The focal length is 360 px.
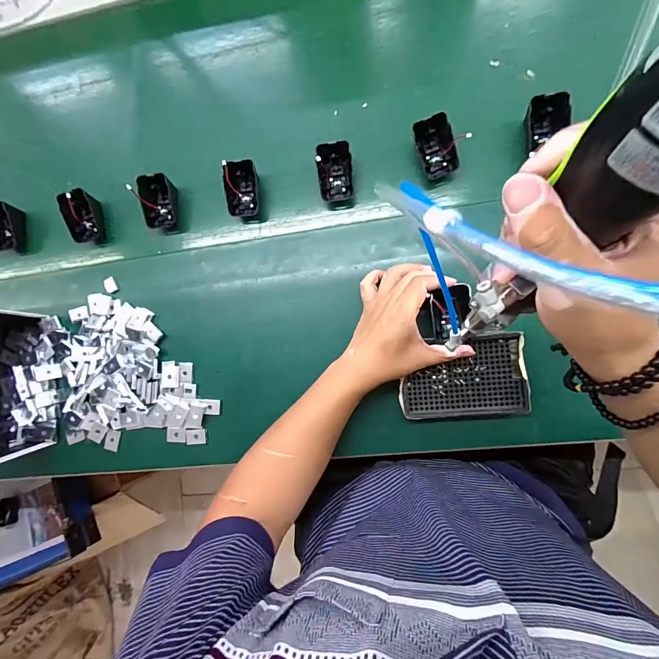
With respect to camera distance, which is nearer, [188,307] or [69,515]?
[188,307]

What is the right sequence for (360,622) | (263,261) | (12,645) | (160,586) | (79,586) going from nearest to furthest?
(360,622) → (160,586) → (263,261) → (12,645) → (79,586)

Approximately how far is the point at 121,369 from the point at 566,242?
518 mm

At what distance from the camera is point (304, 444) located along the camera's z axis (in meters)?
0.41

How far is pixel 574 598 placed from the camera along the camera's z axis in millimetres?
248

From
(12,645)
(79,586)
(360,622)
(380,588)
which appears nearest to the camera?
(360,622)

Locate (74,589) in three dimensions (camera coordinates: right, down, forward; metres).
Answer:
(-0.802, 0.815, 1.134)

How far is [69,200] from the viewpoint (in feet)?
1.61

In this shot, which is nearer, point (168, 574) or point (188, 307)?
point (168, 574)

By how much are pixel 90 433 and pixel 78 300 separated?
19.3cm

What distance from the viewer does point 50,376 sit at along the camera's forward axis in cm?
51.7

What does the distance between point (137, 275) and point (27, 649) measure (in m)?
1.24

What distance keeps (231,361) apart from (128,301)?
17.0 centimetres

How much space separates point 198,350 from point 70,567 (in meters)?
1.22

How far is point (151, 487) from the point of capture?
1158 mm

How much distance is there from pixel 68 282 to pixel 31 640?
1163 mm

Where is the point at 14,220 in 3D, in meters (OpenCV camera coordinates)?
(-0.461, -0.159, 0.529)

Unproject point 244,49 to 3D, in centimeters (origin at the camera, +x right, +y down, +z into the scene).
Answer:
(-12.4, -40.6, 52.4)

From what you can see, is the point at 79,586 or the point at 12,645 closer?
the point at 12,645

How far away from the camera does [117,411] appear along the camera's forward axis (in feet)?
1.63

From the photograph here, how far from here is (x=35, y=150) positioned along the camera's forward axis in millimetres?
649

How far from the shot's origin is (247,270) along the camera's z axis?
49.0 centimetres

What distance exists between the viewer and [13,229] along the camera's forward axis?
0.53 m
